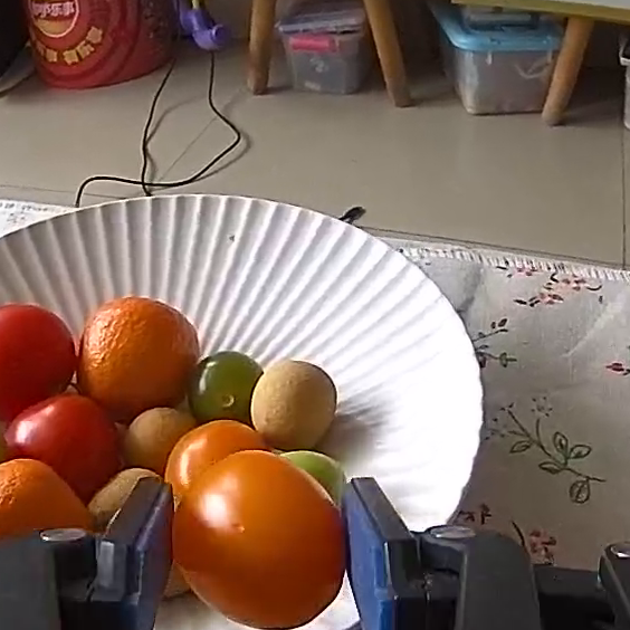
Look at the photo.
What does the big orange at pixel (141, 349) measure across (cm)? -> 3.6 cm
The bowl at pixel (271, 278) and the orange-red tomato at pixel (253, 535): which of them is farther from the lens? -> the bowl
